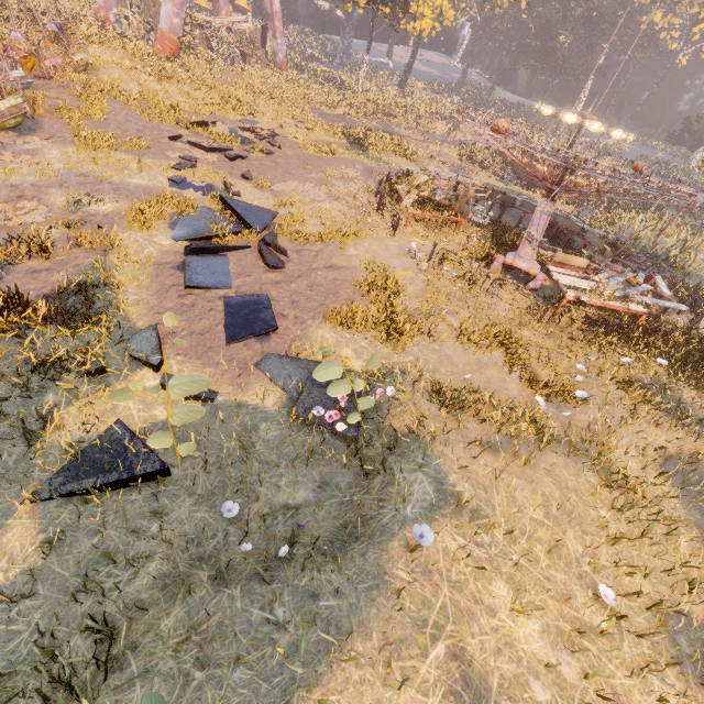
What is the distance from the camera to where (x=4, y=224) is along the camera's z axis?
8.95 m

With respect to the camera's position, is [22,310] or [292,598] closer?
[292,598]

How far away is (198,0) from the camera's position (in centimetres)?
3306

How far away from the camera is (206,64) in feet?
105

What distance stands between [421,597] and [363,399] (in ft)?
9.11

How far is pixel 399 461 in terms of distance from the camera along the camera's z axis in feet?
17.1

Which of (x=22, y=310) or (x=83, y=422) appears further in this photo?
(x=22, y=310)

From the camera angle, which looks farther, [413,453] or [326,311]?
[326,311]

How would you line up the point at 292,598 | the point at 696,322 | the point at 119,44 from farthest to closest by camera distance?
the point at 119,44, the point at 696,322, the point at 292,598

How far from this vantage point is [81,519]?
14.1 ft

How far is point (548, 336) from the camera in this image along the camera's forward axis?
10148mm

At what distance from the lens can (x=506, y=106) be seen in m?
73.0

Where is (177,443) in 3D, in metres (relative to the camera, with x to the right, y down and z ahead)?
(-2.64, 1.39, 5.33)

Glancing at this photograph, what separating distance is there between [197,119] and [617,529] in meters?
22.0

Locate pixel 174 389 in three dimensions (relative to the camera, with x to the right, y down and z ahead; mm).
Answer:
(-1914, 409, 3793)

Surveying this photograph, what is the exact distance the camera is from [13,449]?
15.4 ft

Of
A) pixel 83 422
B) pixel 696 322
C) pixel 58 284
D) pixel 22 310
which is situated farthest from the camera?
pixel 696 322

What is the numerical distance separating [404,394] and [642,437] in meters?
5.33

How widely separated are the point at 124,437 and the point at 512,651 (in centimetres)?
545

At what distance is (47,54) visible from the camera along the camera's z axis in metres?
18.9

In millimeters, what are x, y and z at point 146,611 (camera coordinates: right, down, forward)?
(-1981, 2501, 3398)

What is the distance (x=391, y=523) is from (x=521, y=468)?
8.63 feet

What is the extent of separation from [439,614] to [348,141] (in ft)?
85.6
